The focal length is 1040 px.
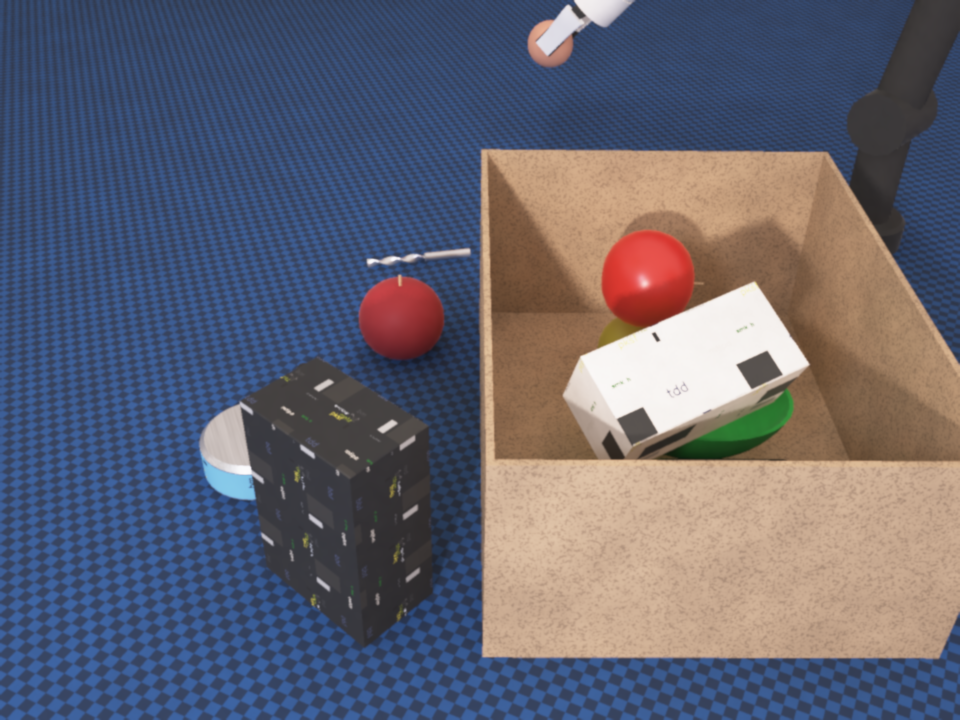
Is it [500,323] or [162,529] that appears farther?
[500,323]

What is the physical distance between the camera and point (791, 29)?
1.643 metres

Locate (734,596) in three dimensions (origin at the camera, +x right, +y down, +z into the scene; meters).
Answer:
(0.158, 0.147, 0.645)

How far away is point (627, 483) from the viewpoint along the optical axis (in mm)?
586

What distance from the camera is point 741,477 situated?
1.916 ft

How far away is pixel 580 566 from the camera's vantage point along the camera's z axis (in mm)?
628

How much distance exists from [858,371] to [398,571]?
0.397 metres

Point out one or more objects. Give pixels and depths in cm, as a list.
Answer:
- box (683, 377): 64.4 cm

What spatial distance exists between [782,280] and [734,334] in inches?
13.42

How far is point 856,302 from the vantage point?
81.9 cm

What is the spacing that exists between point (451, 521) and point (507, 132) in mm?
688

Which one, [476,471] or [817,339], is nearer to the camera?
[476,471]

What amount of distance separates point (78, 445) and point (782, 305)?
25.32 inches

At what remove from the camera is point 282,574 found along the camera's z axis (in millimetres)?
724

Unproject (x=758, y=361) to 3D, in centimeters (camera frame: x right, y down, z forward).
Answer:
(17.5, 0.1, 65.4)

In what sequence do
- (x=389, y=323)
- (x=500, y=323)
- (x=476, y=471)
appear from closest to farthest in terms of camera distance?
1. (x=476, y=471)
2. (x=389, y=323)
3. (x=500, y=323)

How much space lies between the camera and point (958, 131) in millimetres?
1342

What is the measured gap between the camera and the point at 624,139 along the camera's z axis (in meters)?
1.312
